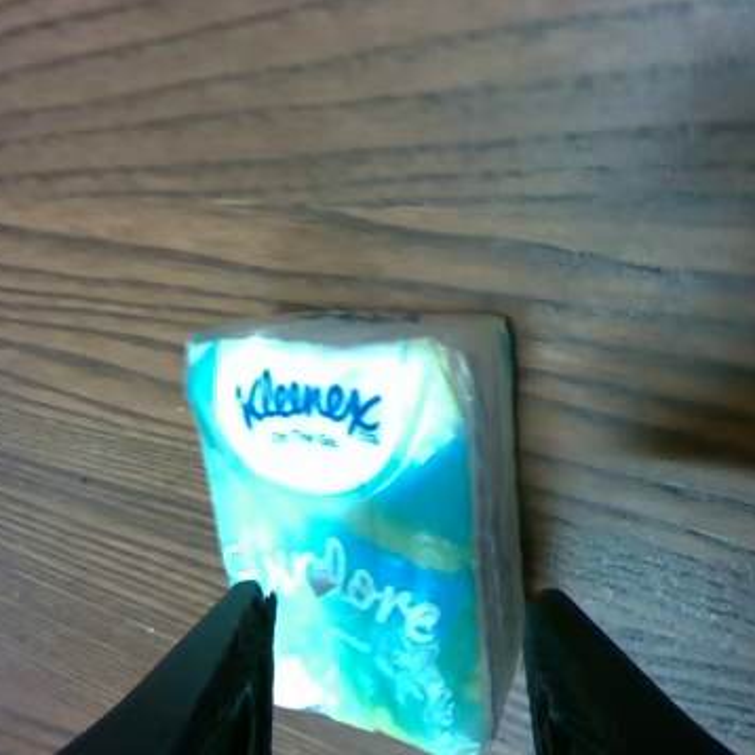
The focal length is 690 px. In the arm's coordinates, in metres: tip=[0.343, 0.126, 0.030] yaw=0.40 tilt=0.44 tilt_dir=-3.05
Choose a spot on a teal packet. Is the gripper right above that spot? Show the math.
Teal packet: at (351, 403)
Spot straight below the gripper: (445, 583)
Offset right in the image ≈ -0.016 m
Offset up in the image ≈ 0.026 m
Image right, in the arm's axes = (cos(yaw), sin(yaw)) = (cos(0.40), sin(0.40)) = (0.921, 0.389)
Image up, in the arm's axes = (-sin(yaw), cos(yaw)) = (-0.389, 0.921)
Move = offset right × image right + offset up × image up = -0.016 × (0.921, 0.389) + 0.026 × (-0.389, 0.921) = (-0.025, 0.018) m
Target = tip + move = (0.343, 0.126) + (-0.025, 0.018) = (0.318, 0.144) m
Length of the move = √((-0.025)² + 0.018²) = 0.031 m
Lined up (within 0.02 m)? 0.031 ≥ 0.02, so no
